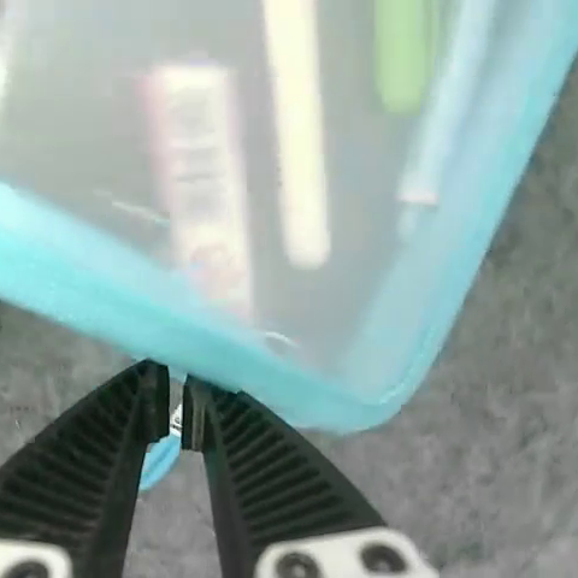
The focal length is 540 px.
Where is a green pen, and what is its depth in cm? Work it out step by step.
Position in the image: (401, 47)
Opposite edges: (375, 57), (434, 57)
Apparent span = 434 - 375 = 59 px
Real span ≈ 1.9 cm
Distance = focal length * real span / apparent span = 540 * 1.9 / 59 = 17.4 cm
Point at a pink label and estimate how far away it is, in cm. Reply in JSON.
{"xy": [198, 170], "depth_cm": 17.9}
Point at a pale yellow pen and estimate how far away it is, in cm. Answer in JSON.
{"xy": [296, 133], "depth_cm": 17.8}
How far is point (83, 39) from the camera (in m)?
0.172
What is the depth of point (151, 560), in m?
0.253
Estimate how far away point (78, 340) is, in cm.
21.2
